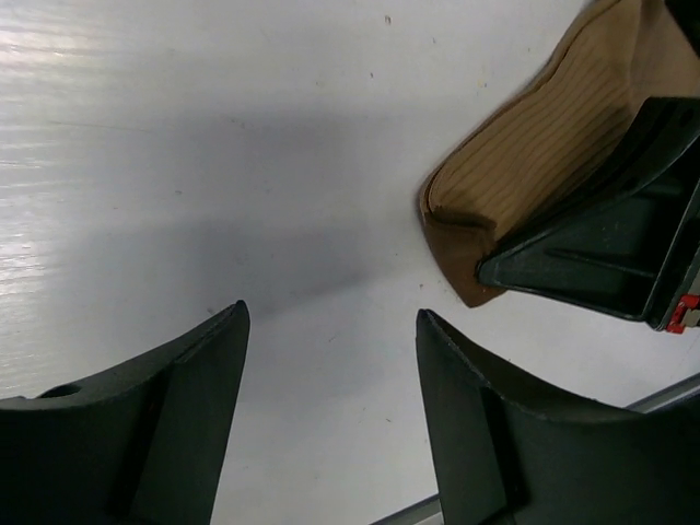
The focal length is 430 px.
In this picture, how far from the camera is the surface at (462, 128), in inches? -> 8.2
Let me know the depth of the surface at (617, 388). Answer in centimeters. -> 35.7
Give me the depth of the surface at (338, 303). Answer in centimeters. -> 20.7
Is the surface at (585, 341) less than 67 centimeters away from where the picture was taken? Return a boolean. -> true
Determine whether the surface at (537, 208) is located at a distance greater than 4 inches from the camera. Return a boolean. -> true
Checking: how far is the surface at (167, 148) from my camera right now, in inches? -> 6.0
